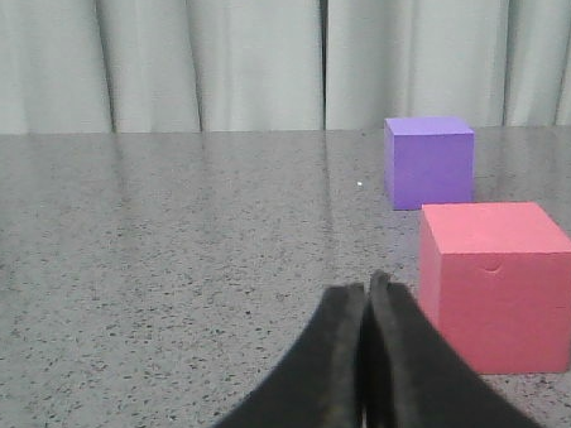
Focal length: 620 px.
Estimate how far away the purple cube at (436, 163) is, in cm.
46.5
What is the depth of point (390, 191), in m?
0.48
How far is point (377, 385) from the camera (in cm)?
9.7
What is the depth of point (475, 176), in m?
0.56
